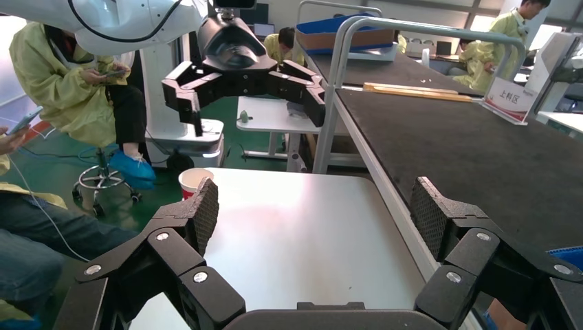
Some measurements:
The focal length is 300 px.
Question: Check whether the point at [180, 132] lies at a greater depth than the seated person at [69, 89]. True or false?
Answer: True.

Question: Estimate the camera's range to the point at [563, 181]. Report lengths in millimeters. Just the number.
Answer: 618

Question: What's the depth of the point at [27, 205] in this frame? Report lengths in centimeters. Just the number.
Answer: 117.2

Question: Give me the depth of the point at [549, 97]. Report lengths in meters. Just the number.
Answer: 2.758

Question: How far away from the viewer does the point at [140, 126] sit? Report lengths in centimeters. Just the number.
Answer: 165.0

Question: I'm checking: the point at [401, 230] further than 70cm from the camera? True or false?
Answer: False.

